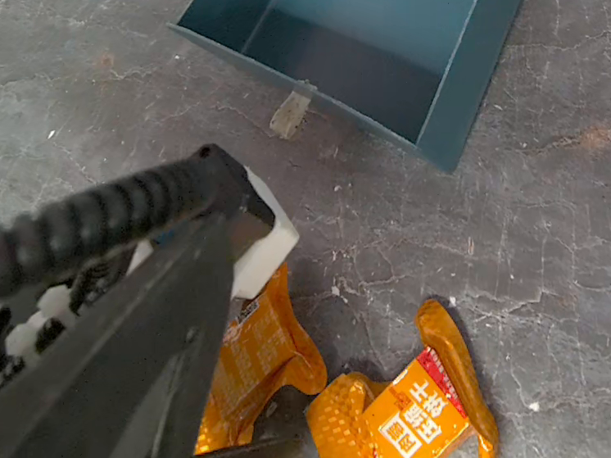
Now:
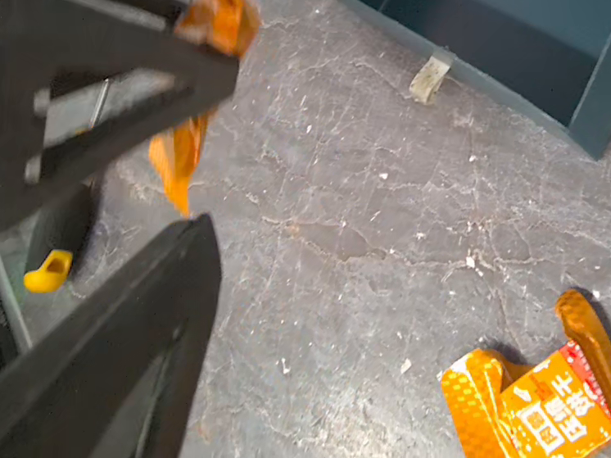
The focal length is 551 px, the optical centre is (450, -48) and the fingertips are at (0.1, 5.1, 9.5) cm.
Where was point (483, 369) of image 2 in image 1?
[348, 394]
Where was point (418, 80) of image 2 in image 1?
[278, 117]
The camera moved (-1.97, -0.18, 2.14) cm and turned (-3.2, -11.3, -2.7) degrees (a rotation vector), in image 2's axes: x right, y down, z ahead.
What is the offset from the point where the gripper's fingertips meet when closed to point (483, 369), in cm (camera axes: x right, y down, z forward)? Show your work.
Same point in image 1: (348, 394)
Lens distortion: small
With the camera's turn undone = (348, 394) rotated by (3.2, 11.3, 2.7) degrees = (441, 335)
Parallax in x = 441 - 483 = -42 px
Pixels from centre = 441 - 450 = -9 px
Depth = (focal length * move right - pixels from centre * move ahead) / parallax = (551 * (-1.97) - (-9) * 2.14) / (-42) = (-1085.47 - (-19.26)) / (-42) = -1066.21 / (-42) = 25.4 cm
Right of the camera ≈ 1.5 cm
Down from the camera ≈ 17.9 cm
From the fingertips = (right, down, depth) - fingertips = (1.5, 17.9, 25.4) - (0.1, 5.1, 9.5) = (1.4, 12.8, 15.9) cm
Would closing now pinch that exact spot? no
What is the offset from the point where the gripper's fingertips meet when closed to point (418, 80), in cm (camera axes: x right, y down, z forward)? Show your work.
Same point in image 1: (278, 117)
Lens distortion: small
With the camera's turn undone = (278, 117) rotated by (3.2, 11.3, 2.7) degrees = (387, 73)
Parallax in x = 387 - 418 = -31 px
Pixels from centre = 387 - 450 = -63 px
Depth = (focal length * move right - pixels from centre * move ahead) / parallax = (551 * (-1.97) - (-63) * 2.14) / (-31) = (-1085.47 - (-134.82)) / (-31) = -950.65 / (-31) = 30.7 cm
Right of the camera ≈ -1.8 cm
Down from the camera ≈ 6.7 cm
From the fingertips = (right, down, depth) - fingertips = (-1.8, 6.7, 30.7) - (0.1, 5.1, 9.5) = (-1.9, 1.6, 21.2) cm
Would closing now pinch that exact spot? no
